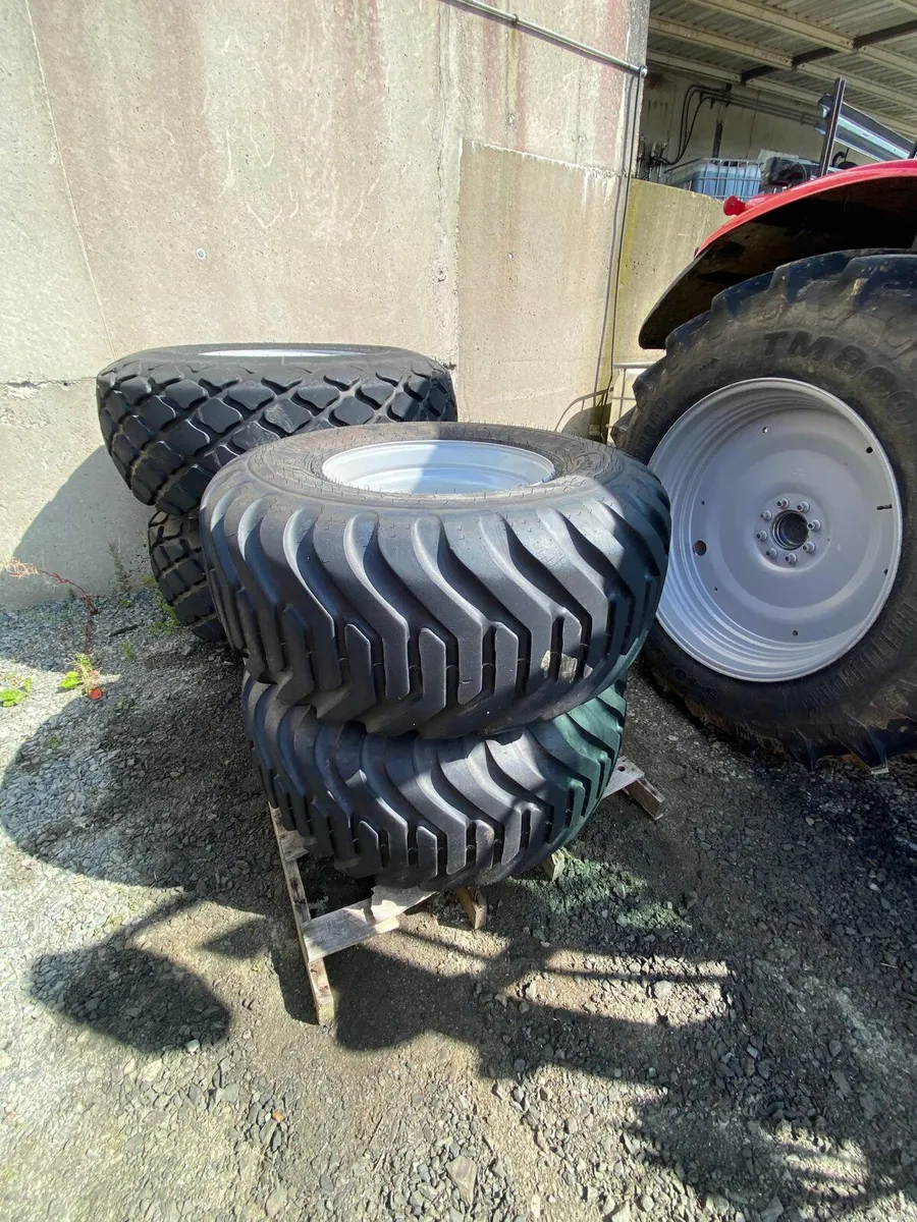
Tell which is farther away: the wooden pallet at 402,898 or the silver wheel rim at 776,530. The silver wheel rim is the farther one.
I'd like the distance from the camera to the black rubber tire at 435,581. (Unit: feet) The black rubber tire at 435,581 sits about 4.9 feet away.
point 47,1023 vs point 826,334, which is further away It would be point 826,334.
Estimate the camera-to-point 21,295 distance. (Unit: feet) It's 10.4 feet away.
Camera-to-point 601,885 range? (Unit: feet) It's roughly 7.0 feet from the lens.
